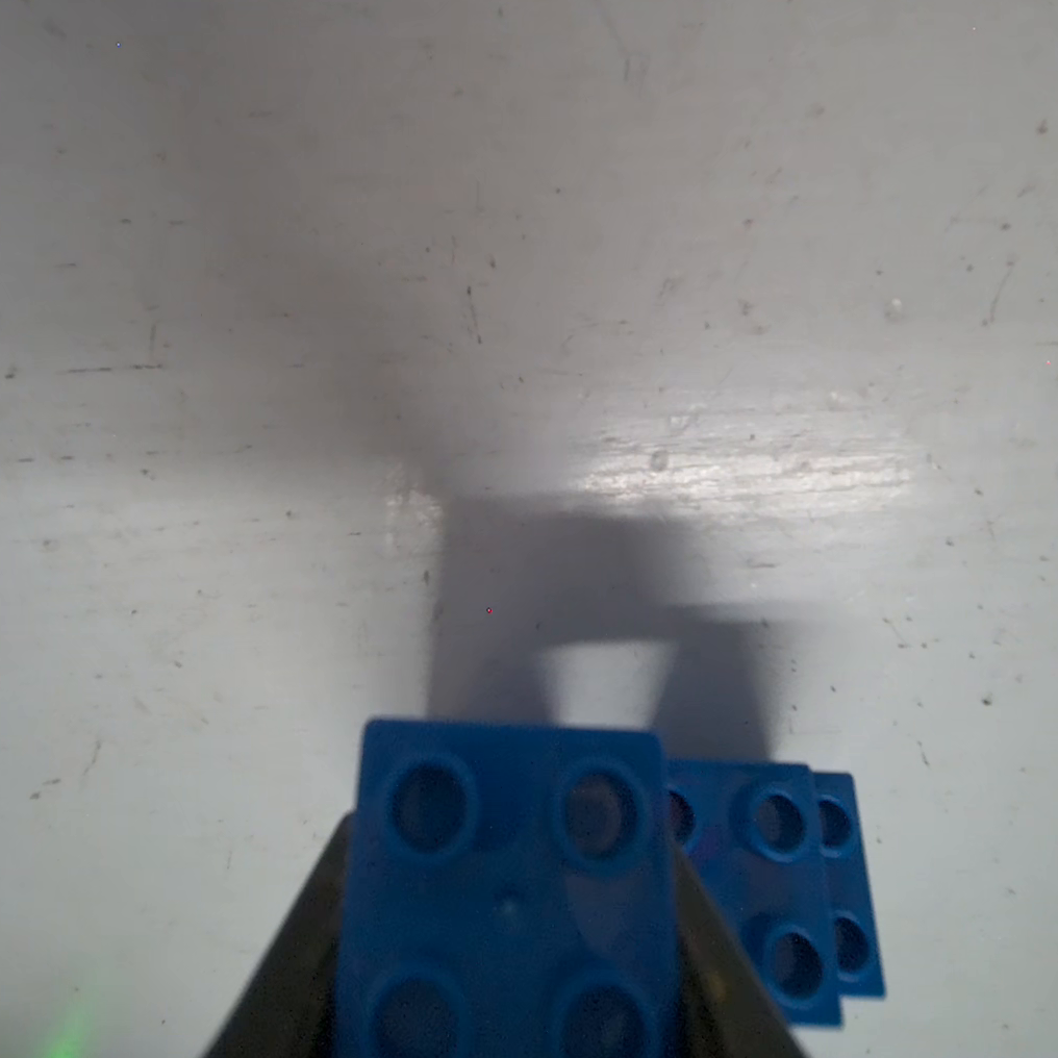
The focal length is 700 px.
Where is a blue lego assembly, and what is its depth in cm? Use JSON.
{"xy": [504, 970], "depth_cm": 6.4}
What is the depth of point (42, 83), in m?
0.103
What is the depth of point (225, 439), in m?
0.125
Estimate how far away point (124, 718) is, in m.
0.152
